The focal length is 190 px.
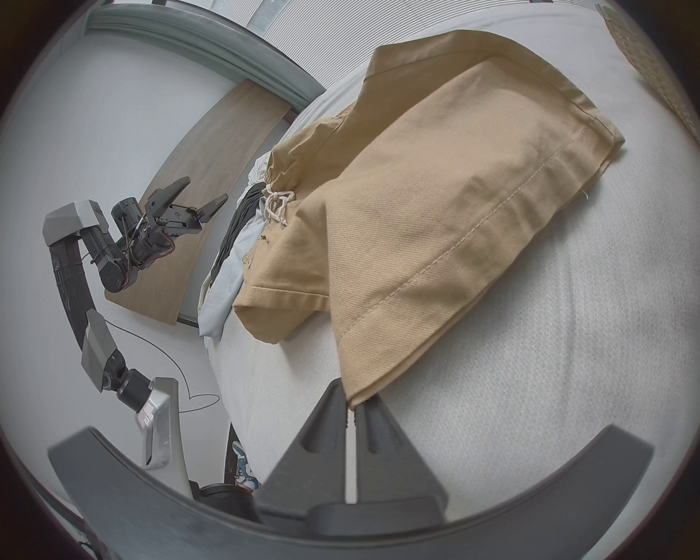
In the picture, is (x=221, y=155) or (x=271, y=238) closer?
(x=271, y=238)

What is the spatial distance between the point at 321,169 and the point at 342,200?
0.605 ft

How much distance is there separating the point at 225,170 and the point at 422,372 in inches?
45.58

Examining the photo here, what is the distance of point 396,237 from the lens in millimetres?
62

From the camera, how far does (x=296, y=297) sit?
108 mm

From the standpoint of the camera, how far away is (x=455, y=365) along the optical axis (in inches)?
2.83

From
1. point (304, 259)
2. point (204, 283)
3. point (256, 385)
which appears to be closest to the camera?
point (304, 259)

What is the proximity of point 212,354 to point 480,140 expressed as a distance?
0.571 metres

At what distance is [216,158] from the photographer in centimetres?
74.4

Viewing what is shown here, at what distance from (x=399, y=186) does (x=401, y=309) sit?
4.7cm

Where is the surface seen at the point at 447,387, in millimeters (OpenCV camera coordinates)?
(43, 47, 71)

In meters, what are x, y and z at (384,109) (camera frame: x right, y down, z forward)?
(0.029, -0.139, 0.119)

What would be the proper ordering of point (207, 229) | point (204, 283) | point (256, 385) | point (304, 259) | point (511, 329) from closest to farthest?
1. point (511, 329)
2. point (304, 259)
3. point (256, 385)
4. point (204, 283)
5. point (207, 229)

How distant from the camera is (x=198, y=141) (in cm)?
67.1

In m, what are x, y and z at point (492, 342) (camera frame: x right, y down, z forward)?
(0.059, 0.025, 0.064)

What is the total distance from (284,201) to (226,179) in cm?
83.4

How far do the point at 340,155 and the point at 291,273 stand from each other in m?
0.157

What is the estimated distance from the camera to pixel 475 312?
0.074m

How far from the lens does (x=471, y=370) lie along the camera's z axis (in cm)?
6.6

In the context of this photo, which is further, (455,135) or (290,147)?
(290,147)

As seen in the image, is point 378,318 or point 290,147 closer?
point 378,318

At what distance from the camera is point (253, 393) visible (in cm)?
18.7

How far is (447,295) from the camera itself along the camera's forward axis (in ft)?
0.202
